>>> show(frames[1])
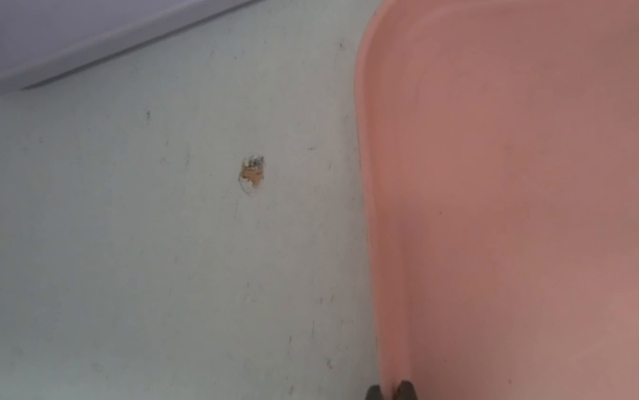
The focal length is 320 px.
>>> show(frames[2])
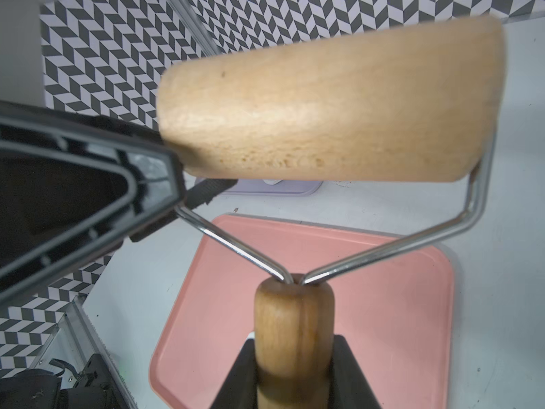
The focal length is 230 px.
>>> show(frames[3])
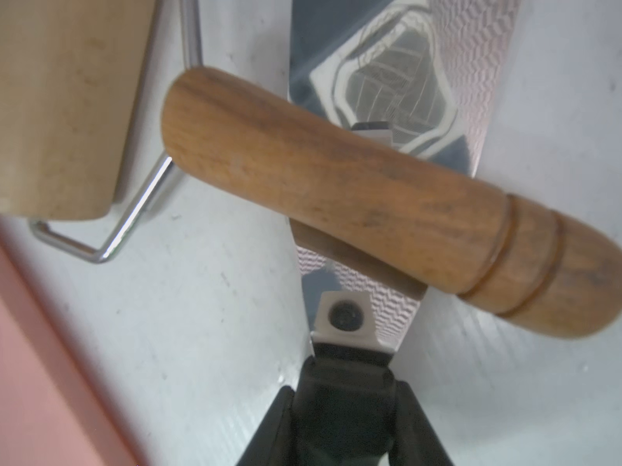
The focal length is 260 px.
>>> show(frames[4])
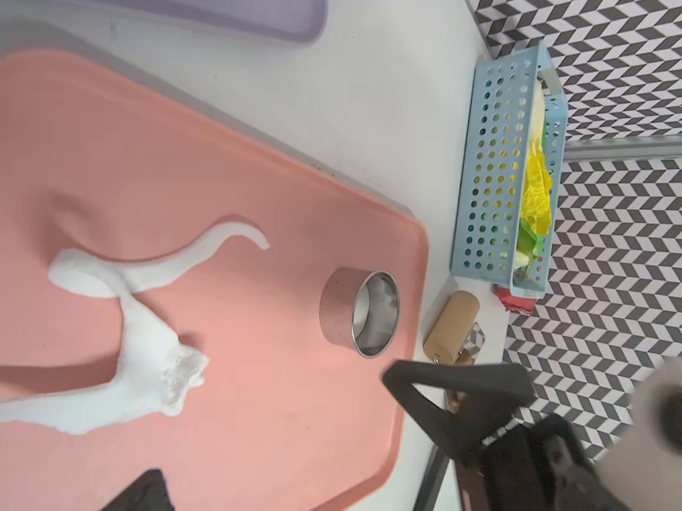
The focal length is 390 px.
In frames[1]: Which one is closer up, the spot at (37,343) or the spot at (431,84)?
the spot at (431,84)
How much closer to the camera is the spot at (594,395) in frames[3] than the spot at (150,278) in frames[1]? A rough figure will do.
4 centimetres
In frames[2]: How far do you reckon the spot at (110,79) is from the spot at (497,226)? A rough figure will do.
76 centimetres
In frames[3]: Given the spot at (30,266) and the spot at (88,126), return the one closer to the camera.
the spot at (88,126)
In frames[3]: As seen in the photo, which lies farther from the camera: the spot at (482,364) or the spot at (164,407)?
the spot at (164,407)
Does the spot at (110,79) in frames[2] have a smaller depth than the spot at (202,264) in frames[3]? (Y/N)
N
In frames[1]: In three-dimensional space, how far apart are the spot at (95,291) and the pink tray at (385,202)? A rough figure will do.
11 centimetres
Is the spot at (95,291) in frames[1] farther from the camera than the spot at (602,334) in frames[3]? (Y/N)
Y
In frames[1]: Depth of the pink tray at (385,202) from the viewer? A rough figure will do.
10 centimetres
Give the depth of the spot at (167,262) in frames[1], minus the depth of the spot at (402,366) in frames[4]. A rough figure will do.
-11 centimetres
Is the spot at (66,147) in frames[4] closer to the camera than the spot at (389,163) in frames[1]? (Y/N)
N
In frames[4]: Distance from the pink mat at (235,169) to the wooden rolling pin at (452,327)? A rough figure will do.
36 centimetres
